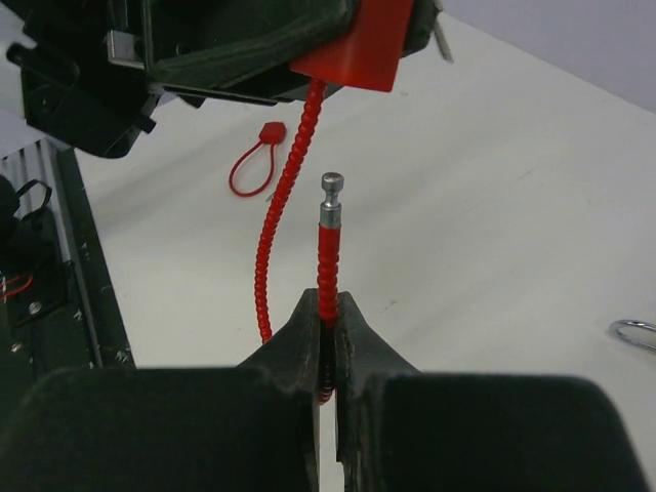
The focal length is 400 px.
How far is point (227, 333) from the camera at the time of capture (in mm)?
433

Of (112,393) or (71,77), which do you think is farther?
(71,77)

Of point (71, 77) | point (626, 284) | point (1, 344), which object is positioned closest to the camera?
point (71, 77)

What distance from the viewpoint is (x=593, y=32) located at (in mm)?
527

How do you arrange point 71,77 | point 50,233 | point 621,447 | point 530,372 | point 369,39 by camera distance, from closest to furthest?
1. point 621,447
2. point 369,39
3. point 71,77
4. point 530,372
5. point 50,233

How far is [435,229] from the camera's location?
0.466m

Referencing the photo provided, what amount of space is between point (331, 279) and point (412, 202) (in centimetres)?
40.5

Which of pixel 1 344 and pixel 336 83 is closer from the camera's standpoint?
pixel 336 83

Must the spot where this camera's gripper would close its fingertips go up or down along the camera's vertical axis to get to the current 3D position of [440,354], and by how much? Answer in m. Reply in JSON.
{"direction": "down", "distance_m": 0.080}

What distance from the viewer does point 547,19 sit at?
57.3 cm

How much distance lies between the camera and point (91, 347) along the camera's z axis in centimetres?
45.5

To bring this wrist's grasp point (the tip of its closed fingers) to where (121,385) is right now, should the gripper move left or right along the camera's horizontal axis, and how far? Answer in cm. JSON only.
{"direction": "left", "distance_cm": 1.7}

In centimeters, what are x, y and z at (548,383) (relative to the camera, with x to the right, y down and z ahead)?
(1.8, 1.1, 3.4)

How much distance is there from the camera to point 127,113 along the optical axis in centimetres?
24.4

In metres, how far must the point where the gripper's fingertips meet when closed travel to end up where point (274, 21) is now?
0.092

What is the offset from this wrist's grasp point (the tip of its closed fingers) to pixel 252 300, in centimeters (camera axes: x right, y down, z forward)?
(-8.8, 3.8, 30.2)

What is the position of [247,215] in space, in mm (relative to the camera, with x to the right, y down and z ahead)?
(-111, -46, 528)

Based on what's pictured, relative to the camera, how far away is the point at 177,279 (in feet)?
1.599

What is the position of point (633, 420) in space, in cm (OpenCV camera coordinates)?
(24.8, 13.9, 32.5)

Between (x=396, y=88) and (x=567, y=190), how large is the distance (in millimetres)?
303

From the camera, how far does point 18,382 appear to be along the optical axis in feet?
1.426

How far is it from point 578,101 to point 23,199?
83.6 cm

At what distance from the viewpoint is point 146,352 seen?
1.433 ft

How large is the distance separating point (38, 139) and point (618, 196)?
0.910 metres

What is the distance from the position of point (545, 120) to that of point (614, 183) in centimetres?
13.1

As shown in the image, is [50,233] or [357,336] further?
[50,233]

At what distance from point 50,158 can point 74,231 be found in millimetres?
205
